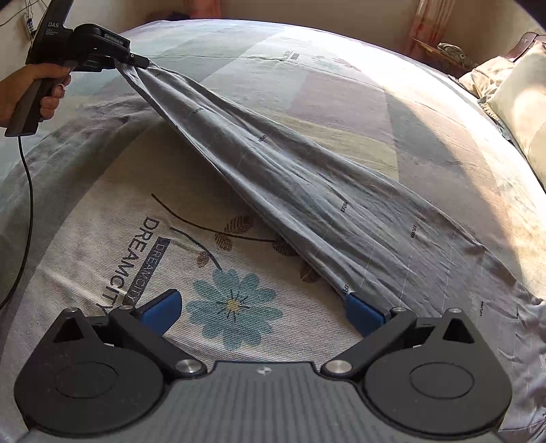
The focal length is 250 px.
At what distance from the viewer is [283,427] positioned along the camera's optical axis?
0.039 m

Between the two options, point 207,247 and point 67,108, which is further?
point 67,108

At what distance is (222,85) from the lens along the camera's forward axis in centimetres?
39.2

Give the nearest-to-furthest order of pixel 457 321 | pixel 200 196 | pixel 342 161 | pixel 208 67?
1. pixel 457 321
2. pixel 200 196
3. pixel 342 161
4. pixel 208 67

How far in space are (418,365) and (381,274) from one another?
17.8 cm

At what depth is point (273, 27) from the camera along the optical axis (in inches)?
33.64

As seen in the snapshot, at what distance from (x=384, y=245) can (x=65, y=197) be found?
1.193 ft

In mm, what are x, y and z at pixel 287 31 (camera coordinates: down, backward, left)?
(-816, -782, -93)

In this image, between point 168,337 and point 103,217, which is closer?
point 168,337

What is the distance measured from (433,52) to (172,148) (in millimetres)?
1595

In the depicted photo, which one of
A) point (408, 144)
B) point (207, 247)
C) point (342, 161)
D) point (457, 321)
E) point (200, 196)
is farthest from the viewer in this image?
point (408, 144)

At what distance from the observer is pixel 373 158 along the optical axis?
30.4cm

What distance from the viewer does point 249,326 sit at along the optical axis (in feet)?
0.616

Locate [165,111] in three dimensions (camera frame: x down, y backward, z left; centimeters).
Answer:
(-13.1, -23.4, 10.5)

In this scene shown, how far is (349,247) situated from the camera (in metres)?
0.230

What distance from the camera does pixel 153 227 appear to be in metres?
0.228

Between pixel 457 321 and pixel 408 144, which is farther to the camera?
pixel 408 144

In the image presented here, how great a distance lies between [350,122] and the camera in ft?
1.153

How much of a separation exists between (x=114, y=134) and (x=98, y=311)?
261 millimetres

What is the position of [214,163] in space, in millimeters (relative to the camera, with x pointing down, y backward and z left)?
(-71, -243, 49)

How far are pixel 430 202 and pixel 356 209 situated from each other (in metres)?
0.115

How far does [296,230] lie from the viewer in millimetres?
226

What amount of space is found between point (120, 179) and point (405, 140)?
1.349ft
